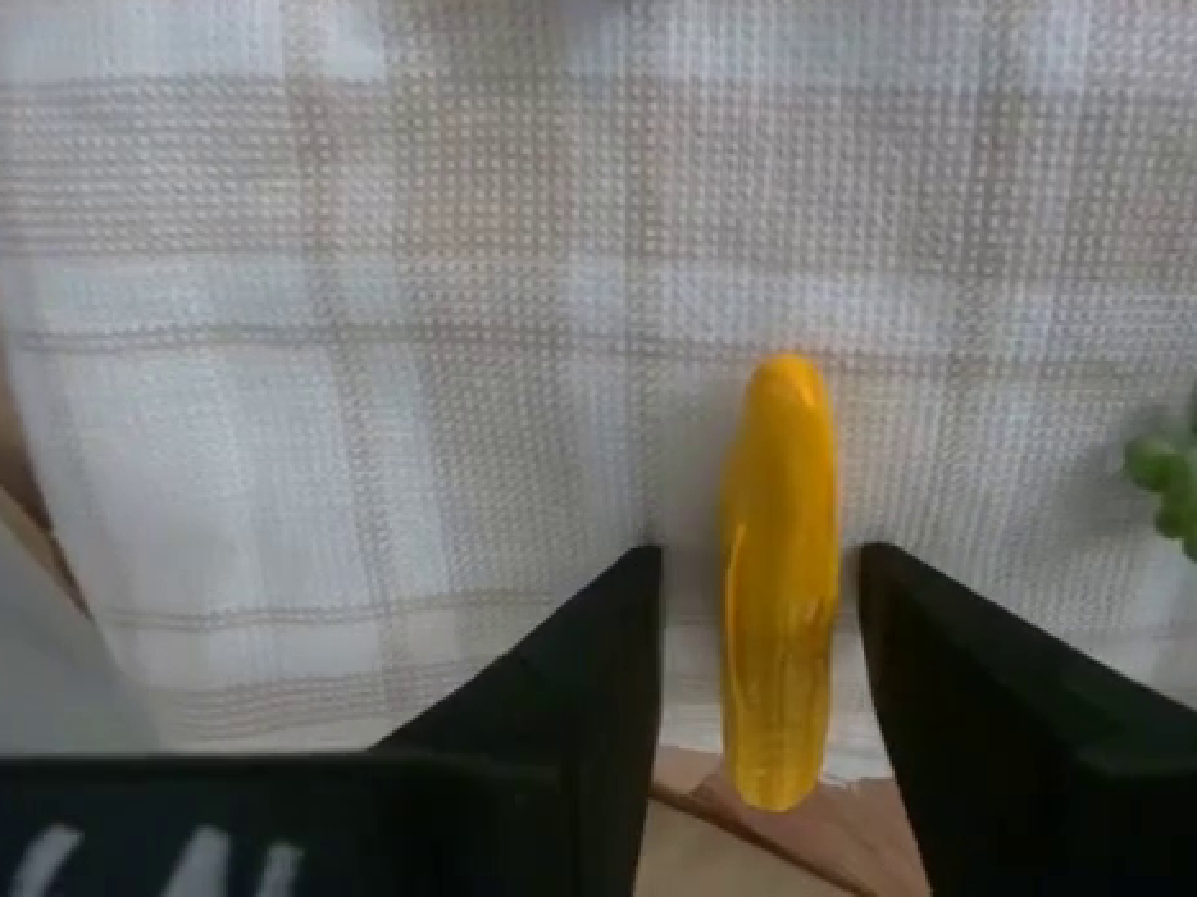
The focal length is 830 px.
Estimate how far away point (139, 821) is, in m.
0.036
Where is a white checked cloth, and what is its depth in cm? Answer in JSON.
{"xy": [419, 221], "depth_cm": 9.5}
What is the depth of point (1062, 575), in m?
0.110
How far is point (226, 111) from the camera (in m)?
0.090
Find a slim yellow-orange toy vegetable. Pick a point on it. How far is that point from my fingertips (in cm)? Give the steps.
Where the fingertips would meet: pixel (776, 580), depth ≈ 10.9 cm
Slim yellow-orange toy vegetable: pixel (777, 511), depth ≈ 9.8 cm
Forward = object depth - fingertip depth = 9.8 - 10.9 = -1.1 cm
Right of the fingertips ≈ -0.1 cm
Down from the fingertips ≈ -1.0 cm
Distance = √(forward² + right² + down²) = √((-1.1)² + (-0.1)² + (-1.0)²) = 1.5 cm
